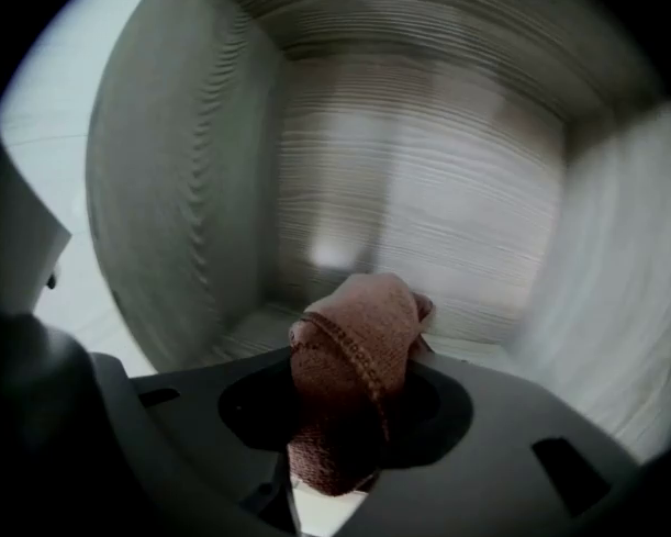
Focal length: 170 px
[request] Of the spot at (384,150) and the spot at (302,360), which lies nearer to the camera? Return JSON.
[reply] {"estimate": "spot at (302,360)"}
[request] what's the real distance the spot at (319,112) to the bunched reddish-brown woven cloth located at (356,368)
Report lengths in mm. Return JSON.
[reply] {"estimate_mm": 181}
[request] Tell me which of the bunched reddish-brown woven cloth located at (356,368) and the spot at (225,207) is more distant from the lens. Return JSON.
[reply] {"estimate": "spot at (225,207)"}
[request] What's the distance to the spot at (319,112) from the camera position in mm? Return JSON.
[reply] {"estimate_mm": 107}
